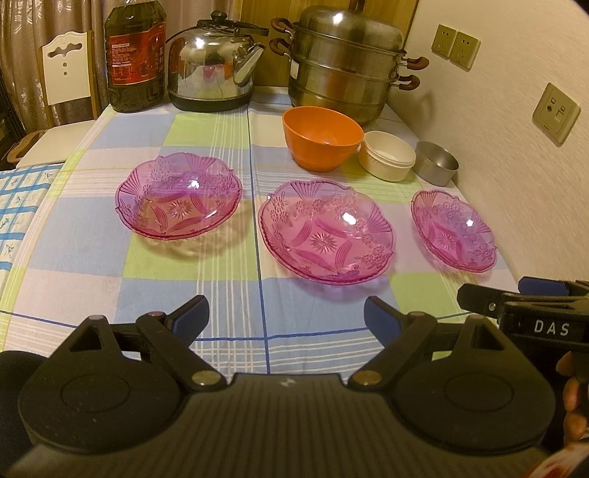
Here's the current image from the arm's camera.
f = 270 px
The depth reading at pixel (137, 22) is 41 cm.
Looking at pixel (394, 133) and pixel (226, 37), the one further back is pixel (394, 133).
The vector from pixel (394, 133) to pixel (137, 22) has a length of 71 cm.
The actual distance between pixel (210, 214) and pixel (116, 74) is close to 47 cm.
